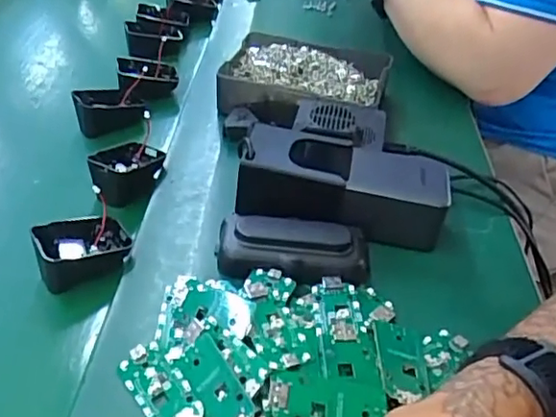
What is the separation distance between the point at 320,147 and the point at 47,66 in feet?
1.363

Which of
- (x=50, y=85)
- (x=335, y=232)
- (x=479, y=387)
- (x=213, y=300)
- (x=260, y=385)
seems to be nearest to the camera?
(x=479, y=387)

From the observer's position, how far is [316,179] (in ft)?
1.443

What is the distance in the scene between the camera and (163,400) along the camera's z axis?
0.350 meters

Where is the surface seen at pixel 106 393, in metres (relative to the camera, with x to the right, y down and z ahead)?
(-0.105, 0.112, 0.357)

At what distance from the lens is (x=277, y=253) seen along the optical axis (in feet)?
1.385

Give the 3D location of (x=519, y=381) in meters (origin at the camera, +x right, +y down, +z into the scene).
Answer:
(0.112, 0.080, 0.296)

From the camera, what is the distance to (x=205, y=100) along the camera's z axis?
24.85 inches

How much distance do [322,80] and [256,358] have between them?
1.090 feet

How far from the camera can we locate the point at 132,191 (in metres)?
0.491

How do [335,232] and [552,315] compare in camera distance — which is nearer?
[552,315]

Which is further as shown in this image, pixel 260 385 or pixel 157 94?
pixel 157 94

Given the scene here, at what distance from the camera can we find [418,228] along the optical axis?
45.0 cm

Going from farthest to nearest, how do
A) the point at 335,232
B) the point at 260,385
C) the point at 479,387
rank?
the point at 335,232
the point at 260,385
the point at 479,387

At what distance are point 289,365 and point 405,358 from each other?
7.6 centimetres

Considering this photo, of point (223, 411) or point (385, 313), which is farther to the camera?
point (385, 313)

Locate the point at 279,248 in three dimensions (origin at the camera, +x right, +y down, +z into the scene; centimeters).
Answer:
(0.0, 2.8, 42.2)

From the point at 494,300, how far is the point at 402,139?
209 mm

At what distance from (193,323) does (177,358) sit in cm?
2.4

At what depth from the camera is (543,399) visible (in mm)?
295

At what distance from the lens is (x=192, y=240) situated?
0.454m

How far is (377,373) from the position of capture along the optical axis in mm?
358

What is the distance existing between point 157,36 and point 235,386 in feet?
1.589
